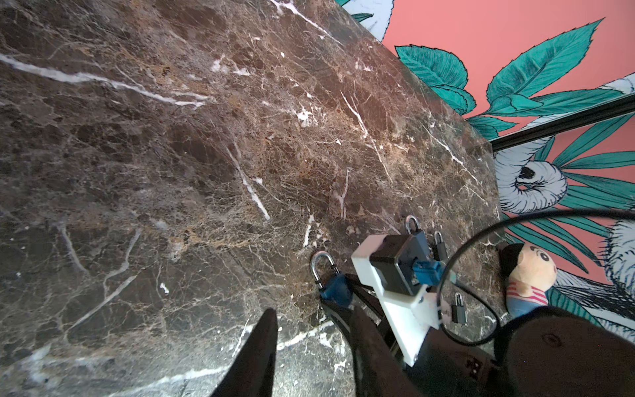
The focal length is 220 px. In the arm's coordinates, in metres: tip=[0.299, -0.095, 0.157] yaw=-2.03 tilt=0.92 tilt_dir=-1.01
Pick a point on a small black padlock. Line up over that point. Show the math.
Small black padlock: pixel (459, 308)
Where the gripper would land: (219, 287)
Error right in the image ≈ 0.427 m
Error up in the image ≈ -0.059 m
Image right, in the arm's axes = (cos(yaw), sin(yaw)) = (cos(-2.03), sin(-2.03)) = (-0.443, -0.896)
Image up, in the arm's axes = (-sin(yaw), cos(yaw)) = (0.896, -0.443)
Move = error right * image right + error up * image up = 0.427 * (-0.443, -0.896) + (-0.059) * (0.896, -0.443) = (-0.242, -0.356) m
New position = tip + move = (0.299, -0.095) + (-0.242, -0.356) = (0.057, -0.451) m
Distance to move = sqrt((-0.242)^2 + (-0.356)^2) = 0.430 m
Lined up to begin with (within 0.02 m)? 0.430 >= 0.02, so no
